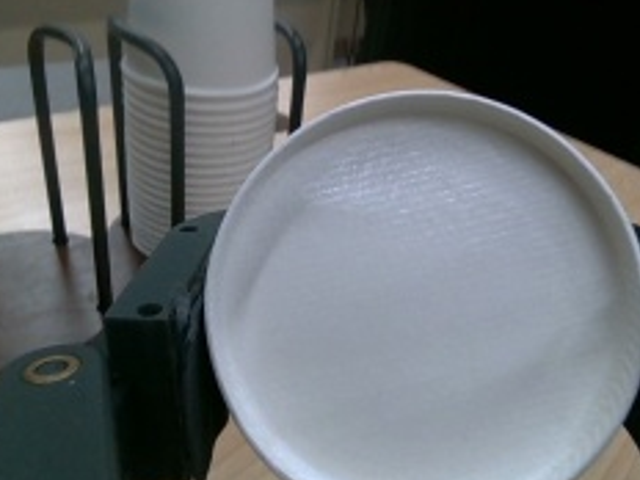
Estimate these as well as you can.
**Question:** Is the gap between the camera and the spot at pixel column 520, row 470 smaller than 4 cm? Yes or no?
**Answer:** no

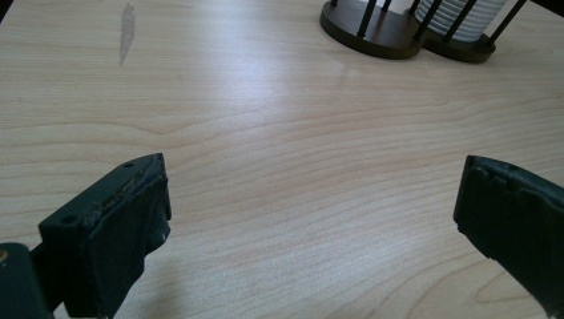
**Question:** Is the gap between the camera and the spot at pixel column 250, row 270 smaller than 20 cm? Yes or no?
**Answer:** yes

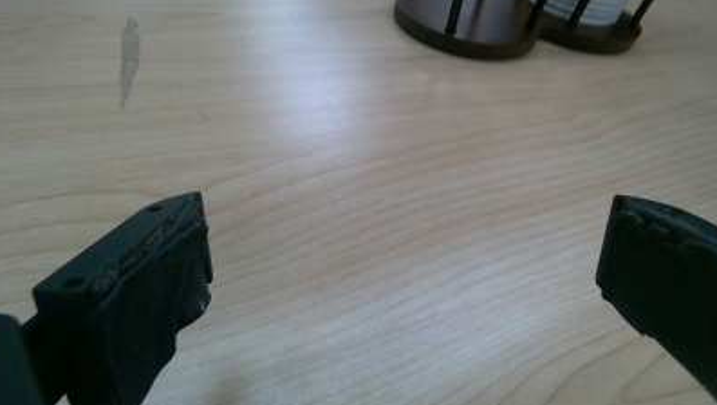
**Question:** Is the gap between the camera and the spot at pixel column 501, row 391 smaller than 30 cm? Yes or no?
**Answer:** yes

